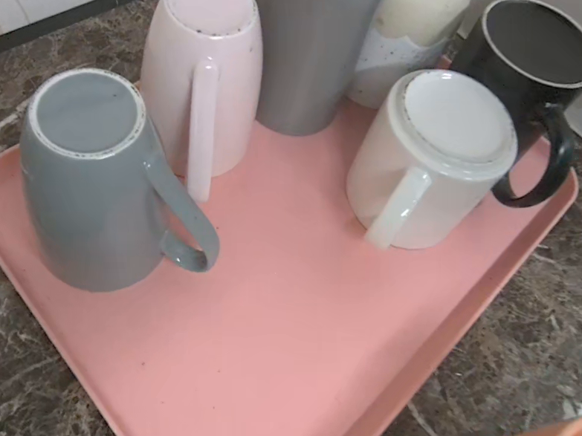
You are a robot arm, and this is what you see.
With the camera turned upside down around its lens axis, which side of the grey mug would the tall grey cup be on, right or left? left
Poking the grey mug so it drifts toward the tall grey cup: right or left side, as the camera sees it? left
